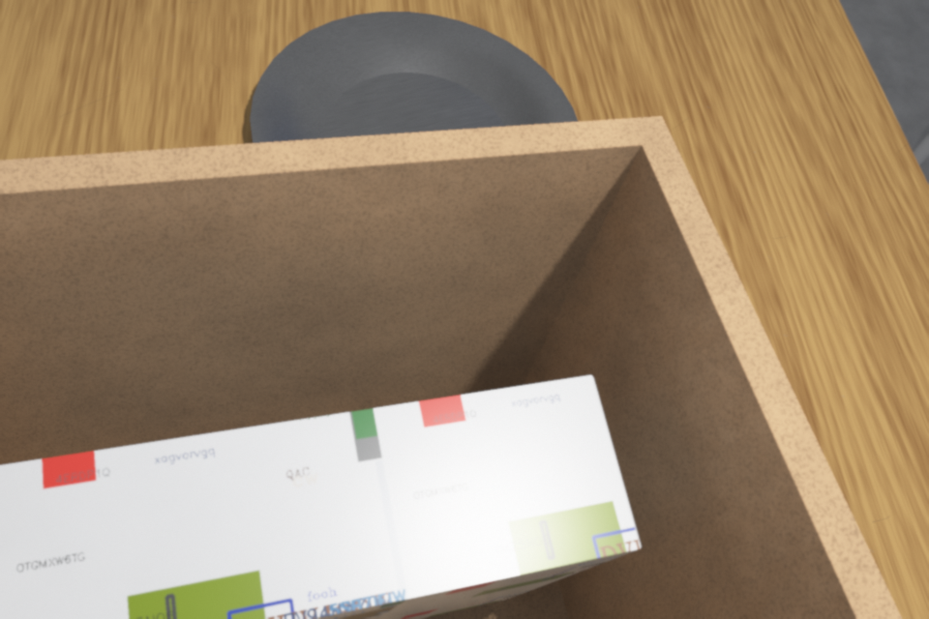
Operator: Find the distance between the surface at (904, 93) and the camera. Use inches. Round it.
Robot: 75
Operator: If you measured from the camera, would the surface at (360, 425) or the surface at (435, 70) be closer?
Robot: surface at (360, 425)
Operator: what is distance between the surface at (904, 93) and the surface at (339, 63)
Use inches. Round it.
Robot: 67
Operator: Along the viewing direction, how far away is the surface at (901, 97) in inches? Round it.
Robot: 74
